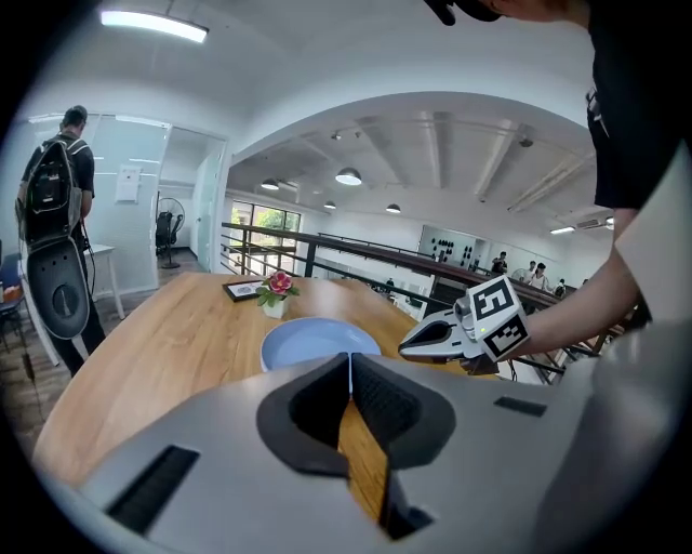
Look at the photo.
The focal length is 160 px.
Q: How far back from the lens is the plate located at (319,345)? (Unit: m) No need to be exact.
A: 0.38
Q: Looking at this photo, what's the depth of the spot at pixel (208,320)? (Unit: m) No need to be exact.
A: 0.37
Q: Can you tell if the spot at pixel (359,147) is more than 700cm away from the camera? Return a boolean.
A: False
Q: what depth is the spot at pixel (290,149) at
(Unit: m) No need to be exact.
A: 3.53
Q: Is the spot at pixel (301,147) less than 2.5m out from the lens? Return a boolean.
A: False
